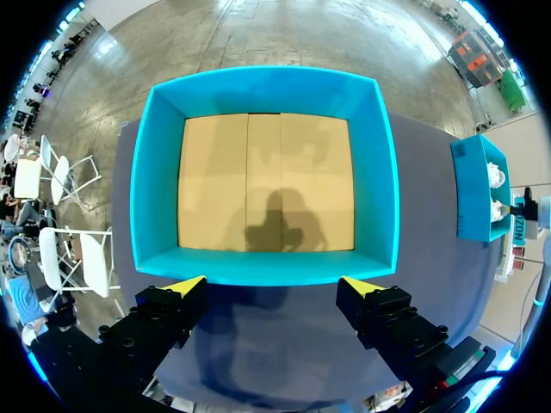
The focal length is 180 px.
In this image, the depth of point (389, 238) is roughly 21.6 centimetres.
Point (179, 89) and point (355, 179) are 36.5 centimetres apart.
Of the two, point (415, 188) and point (179, 89), the one nearest the camera is point (179, 89).
In the comparison between point (159, 102) and point (355, 179), the closer to the camera is point (159, 102).
Looking through the camera, point (382, 249) is about 23.2 centimetres away.
The depth of point (281, 126) is 33.7 centimetres.
The distance of point (389, 238) from point (415, 188) is about 24.4 centimetres.
